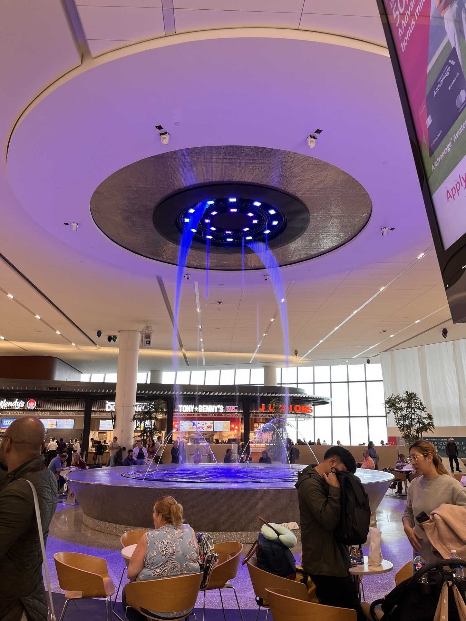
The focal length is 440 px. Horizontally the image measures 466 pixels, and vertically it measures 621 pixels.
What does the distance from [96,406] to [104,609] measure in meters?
20.1

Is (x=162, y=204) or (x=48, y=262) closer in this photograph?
(x=162, y=204)

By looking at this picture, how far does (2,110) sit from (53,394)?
18957 mm

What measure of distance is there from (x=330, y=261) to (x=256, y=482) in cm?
532

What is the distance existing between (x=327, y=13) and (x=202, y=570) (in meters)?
5.06

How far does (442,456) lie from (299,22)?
1950 cm

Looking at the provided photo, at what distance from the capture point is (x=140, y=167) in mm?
7074

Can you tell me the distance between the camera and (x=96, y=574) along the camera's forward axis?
3490mm

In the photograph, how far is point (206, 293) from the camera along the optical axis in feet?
42.7

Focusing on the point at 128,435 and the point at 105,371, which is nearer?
the point at 128,435

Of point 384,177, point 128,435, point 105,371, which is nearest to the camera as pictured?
point 384,177

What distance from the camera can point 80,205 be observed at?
7.88 metres

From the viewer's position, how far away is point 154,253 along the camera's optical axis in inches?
405

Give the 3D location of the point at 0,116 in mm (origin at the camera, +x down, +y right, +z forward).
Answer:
(-2447, -2939, 5602)

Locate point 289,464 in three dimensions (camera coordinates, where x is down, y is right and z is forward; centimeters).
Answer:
(494, 182, 1424)

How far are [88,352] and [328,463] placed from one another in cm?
2215

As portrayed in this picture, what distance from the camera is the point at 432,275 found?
1150 centimetres

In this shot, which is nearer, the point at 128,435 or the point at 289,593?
the point at 289,593

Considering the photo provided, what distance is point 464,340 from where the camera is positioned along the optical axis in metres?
20.1

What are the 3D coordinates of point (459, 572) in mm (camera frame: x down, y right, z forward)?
(1037, 895, 1755)

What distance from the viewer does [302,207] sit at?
8.45 metres

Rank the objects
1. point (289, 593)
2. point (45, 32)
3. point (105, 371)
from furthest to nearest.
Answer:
point (105, 371), point (45, 32), point (289, 593)

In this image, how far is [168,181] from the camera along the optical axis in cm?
757
